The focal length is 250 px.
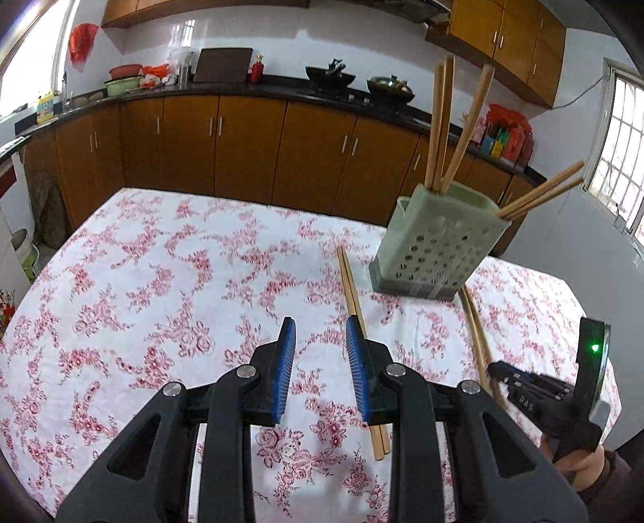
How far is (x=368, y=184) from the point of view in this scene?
4.607 feet

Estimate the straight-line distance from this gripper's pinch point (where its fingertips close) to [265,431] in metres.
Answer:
0.106

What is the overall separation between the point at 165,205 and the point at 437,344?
43.2cm

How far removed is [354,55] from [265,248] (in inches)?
69.64

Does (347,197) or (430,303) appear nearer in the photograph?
(430,303)

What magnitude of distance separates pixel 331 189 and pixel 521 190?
55.82 inches

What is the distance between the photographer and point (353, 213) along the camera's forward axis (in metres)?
1.539

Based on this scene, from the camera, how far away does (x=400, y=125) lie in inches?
45.75

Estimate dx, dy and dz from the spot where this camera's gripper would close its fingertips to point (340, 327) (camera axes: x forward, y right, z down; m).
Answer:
(0.116, 0.020, 0.033)

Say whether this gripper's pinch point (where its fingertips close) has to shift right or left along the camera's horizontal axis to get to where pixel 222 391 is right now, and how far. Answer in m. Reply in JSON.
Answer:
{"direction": "left", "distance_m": 0.031}

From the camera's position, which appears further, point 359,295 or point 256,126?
point 256,126

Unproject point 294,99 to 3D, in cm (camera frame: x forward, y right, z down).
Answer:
(107.8, -13.6, -83.6)

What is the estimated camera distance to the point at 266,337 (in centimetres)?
22.0

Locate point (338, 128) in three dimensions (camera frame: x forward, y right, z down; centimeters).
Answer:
(118.7, 9.3, -70.8)

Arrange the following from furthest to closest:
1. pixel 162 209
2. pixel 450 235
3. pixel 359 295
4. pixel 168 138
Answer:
1. pixel 168 138
2. pixel 162 209
3. pixel 359 295
4. pixel 450 235

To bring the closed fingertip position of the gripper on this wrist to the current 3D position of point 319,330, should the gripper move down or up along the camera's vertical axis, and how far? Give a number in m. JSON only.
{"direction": "down", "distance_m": 0.034}

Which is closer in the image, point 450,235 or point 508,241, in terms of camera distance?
point 450,235

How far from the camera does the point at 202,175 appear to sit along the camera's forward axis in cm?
133.8

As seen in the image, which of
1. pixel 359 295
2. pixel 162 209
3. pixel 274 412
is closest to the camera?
pixel 274 412

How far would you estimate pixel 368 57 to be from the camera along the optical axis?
1.300 meters

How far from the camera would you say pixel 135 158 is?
119.9 centimetres

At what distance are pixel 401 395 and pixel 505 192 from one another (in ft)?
6.243

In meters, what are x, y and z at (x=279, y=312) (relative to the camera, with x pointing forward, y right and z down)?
(0.245, -0.042, 0.051)

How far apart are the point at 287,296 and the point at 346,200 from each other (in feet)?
4.247

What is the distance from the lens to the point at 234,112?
3.615ft

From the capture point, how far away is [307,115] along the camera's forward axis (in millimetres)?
1140

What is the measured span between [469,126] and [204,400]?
225 millimetres
